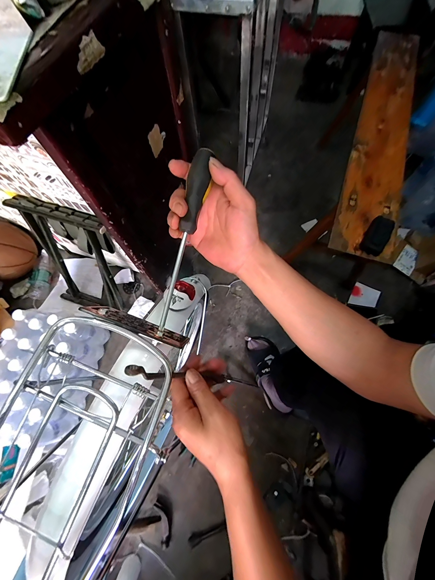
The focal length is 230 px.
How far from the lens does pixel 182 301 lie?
359mm

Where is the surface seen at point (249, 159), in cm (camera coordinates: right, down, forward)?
(14.1, -56.9, 101.0)

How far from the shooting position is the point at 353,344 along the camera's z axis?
0.978 ft

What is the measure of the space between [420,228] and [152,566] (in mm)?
1593

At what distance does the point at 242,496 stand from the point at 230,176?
1.163ft

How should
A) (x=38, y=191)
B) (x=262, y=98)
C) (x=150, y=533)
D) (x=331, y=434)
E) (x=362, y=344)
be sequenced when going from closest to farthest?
(x=362, y=344) < (x=331, y=434) < (x=38, y=191) < (x=150, y=533) < (x=262, y=98)

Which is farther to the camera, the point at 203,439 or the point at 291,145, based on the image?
the point at 291,145

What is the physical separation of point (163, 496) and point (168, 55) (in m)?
1.235

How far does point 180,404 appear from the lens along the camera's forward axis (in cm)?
28.2

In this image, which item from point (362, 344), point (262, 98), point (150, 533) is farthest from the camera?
point (262, 98)

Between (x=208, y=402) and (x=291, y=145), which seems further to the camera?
(x=291, y=145)

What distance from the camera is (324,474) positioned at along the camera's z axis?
0.715 meters

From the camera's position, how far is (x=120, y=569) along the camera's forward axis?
652mm

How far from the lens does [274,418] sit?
0.790 metres

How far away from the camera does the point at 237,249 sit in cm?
29.6

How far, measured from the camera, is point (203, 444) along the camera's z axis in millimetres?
259

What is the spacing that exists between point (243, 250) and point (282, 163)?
103.8 cm

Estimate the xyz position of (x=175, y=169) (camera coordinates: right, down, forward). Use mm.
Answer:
(-52, -147, 282)

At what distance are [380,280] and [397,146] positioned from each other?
0.490 m

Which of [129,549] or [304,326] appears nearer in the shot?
[304,326]

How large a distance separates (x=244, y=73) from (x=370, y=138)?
428 millimetres

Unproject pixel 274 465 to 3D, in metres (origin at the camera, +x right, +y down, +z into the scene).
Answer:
(0.187, 0.573, 0.755)

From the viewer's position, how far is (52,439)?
0.679 metres
